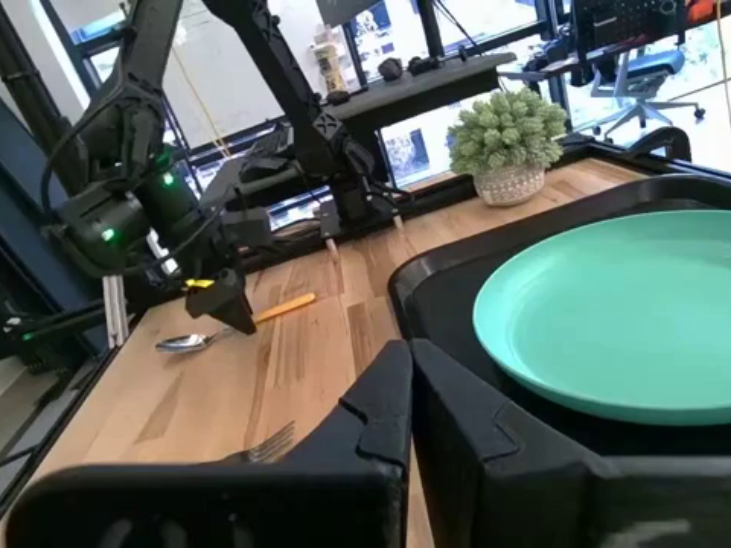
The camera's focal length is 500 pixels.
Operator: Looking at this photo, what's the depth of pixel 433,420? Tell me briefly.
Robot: 3.2 inches, roughly.
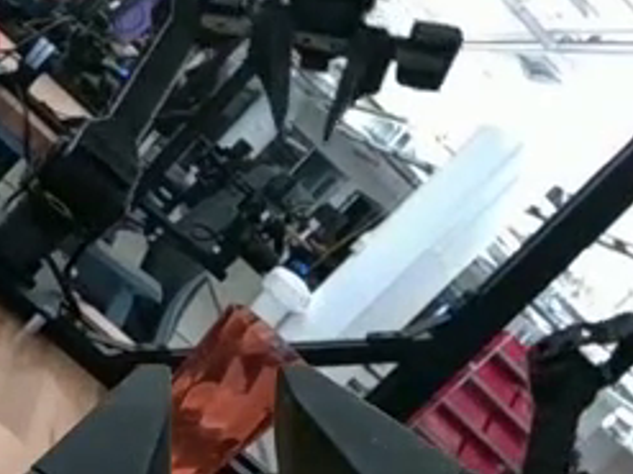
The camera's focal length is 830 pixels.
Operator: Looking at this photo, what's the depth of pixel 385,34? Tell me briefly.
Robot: 23.1 inches, roughly.
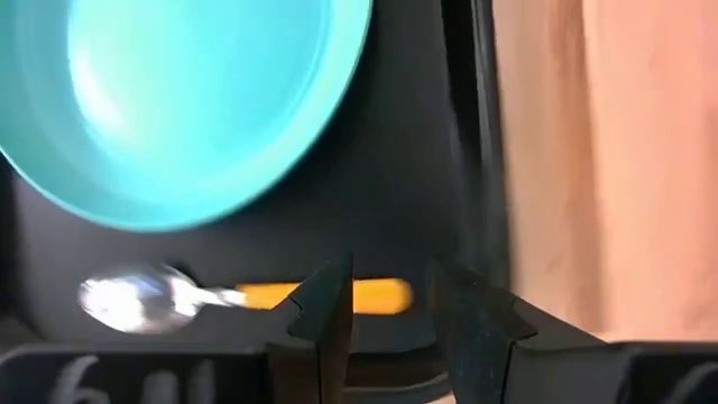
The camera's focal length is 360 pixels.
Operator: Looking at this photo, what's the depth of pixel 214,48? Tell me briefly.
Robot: 8.6 inches, roughly.
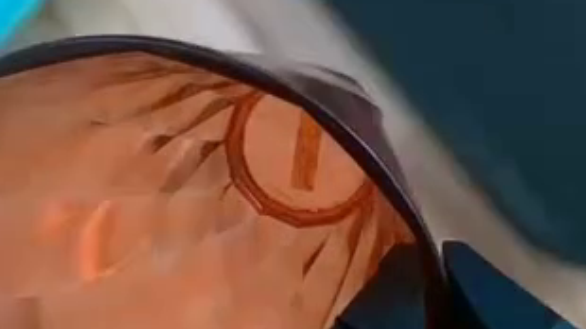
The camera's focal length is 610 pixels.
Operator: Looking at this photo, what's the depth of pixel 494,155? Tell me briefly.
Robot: 13.9 inches, roughly.
